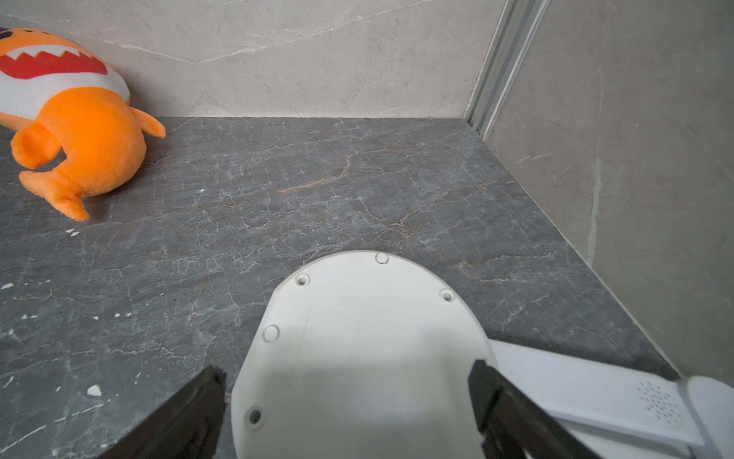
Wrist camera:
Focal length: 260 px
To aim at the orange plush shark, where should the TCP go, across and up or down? The move is 27.3 cm left and 8.5 cm up.
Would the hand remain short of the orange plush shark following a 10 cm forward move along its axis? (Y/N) Y
